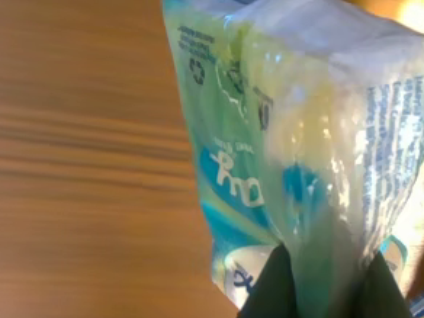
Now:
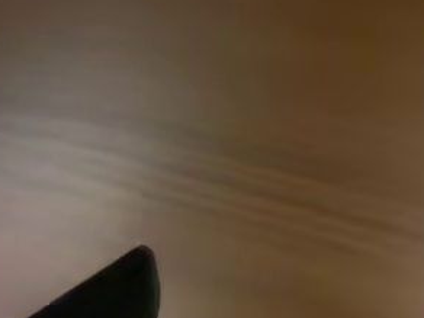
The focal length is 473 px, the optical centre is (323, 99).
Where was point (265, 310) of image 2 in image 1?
[64, 272]
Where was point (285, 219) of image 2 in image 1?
[76, 166]
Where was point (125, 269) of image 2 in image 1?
on the gripper
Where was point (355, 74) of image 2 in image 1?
out of view
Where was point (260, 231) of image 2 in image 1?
[47, 184]
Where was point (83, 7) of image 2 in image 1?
out of view
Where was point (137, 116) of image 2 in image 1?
out of view
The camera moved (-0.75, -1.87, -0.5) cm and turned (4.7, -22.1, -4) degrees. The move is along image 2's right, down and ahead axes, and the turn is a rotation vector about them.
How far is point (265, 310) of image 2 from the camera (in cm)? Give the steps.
Match in image 1: (64, 272)
Lens distortion: small
Without the rotation = (64, 272) rotated by (-4.7, 22.1, 4) degrees = (253, 282)
Parallax in y = 282 - 310 = -28 px
Pixels from centre = 282 - 99 = 183 px
Depth = (focal length × move down - pixels from centre × move ahead) / parallax = (473 × (-1.87) - 183 × (-0.5)) / (-28) = (-884.51 - (-91.5)) / (-28) = -793.01 / (-28) = 28.3 cm
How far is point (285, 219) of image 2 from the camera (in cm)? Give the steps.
Match in image 1: (76, 166)
Lens distortion: small
Without the rotation = (76, 166) rotated by (-4.7, 22.1, 4) degrees = (271, 187)
Parallax in y = 187 - 219 = -32 px
Pixels from centre = 187 - 99 = 88 px
Depth = (focal length × move down - pixels from centre × move ahead) / parallax = (473 × (-1.87) - 88 × (-0.5)) / (-32) = (-884.51 - (-44)) / (-32) = -840.51 / (-32) = 26.3 cm
